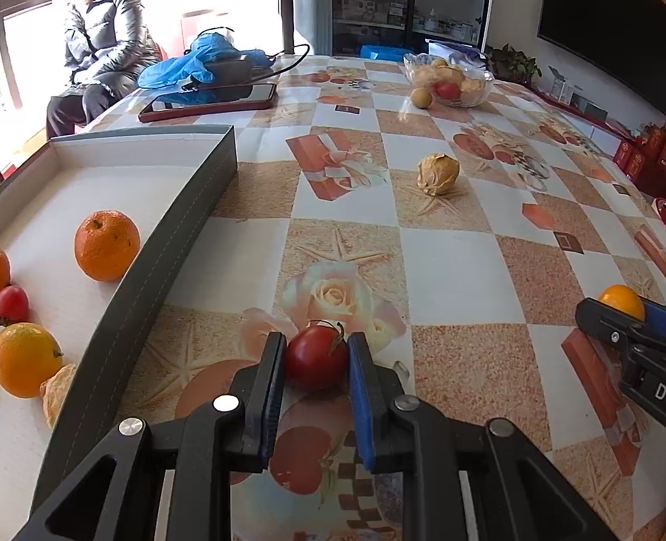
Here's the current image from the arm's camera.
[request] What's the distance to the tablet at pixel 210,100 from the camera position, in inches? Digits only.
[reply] 11.9
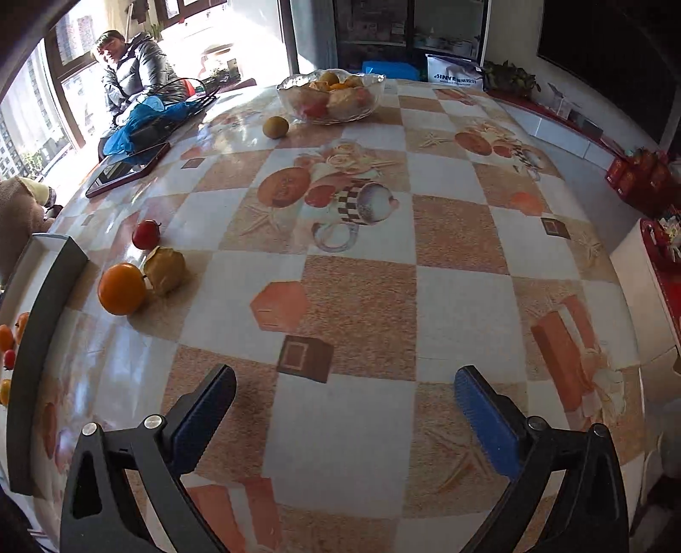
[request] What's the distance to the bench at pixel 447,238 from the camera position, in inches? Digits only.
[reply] 6.1
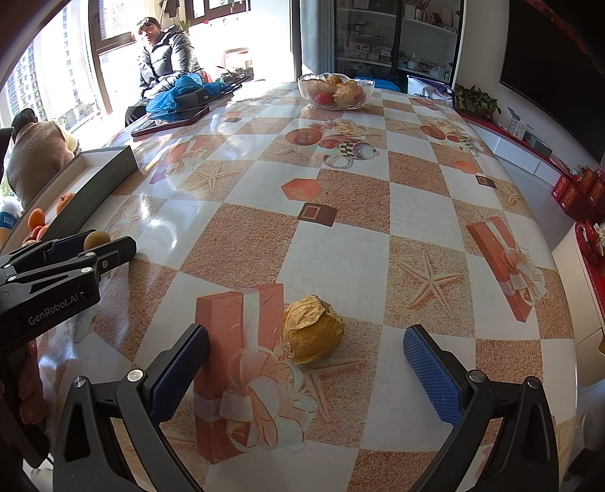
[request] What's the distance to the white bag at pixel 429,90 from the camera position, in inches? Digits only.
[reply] 42.5
